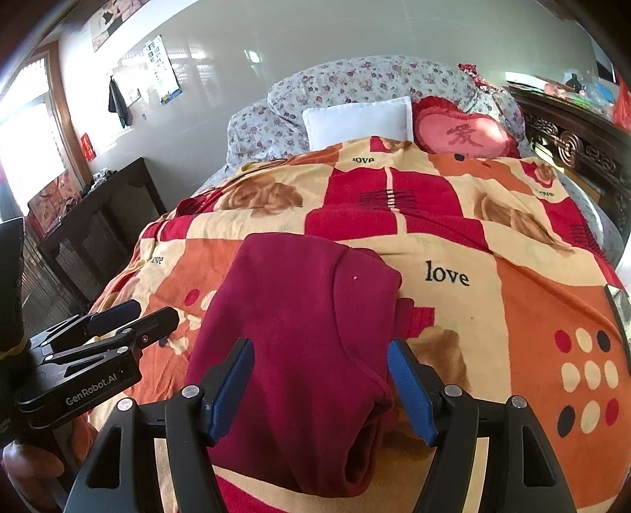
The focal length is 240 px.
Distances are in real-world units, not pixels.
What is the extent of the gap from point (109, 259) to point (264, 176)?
7.345 feet

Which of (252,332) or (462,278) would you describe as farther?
(462,278)

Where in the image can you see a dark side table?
(106,213)

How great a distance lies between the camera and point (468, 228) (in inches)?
11.17

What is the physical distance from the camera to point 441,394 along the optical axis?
71mm

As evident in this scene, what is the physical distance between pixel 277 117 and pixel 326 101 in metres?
0.21

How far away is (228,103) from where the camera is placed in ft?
3.46

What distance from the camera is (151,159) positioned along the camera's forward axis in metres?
1.32

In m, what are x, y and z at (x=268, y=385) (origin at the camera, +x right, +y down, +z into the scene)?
(-0.037, 0.080, 0.170)

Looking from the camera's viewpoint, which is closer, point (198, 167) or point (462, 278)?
point (462, 278)

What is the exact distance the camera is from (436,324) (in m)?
0.22

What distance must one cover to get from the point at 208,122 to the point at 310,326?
1521mm

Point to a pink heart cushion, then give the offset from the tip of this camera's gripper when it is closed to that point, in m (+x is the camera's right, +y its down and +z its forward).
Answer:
[461,134], offset (0.495, -0.537, 0.488)

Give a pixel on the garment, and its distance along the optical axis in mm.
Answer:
(299, 316), 204 mm

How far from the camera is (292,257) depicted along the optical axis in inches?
10.06

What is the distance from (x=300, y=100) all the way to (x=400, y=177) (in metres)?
0.66

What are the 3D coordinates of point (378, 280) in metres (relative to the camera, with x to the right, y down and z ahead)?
(0.054, 0.001, 0.209)

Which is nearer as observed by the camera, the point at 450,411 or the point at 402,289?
the point at 450,411

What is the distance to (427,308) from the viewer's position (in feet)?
0.77

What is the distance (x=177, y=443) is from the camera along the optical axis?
4.8cm
